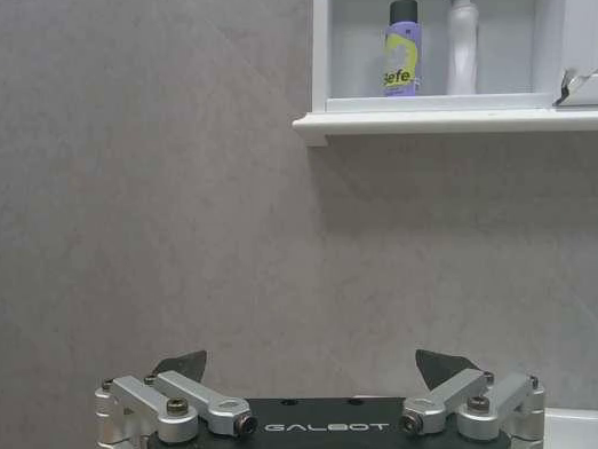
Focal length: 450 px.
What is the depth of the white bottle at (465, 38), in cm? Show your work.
Real span ≈ 3.3 cm
Endpoints: (450, 38), (477, 39)
Span in the image = √((477 − 450)² + (39 − 38)²) = 27 px
Distance = focal length × real span ÷ span in the image = 450 × 3.3 ÷ 27 = 55.0 cm
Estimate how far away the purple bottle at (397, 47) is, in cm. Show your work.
Real span ≈ 4.3 cm
Endpoints: (384, 47), (420, 48)
Span in the image = √((420 − 384)² + (48 − 47)²) = 36 px
Distance = focal length × real span ÷ span in the image = 450 × 4.3 ÷ 36 = 53.8 cm
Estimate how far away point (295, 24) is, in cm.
64.1
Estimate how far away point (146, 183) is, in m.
0.699
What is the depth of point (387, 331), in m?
0.651
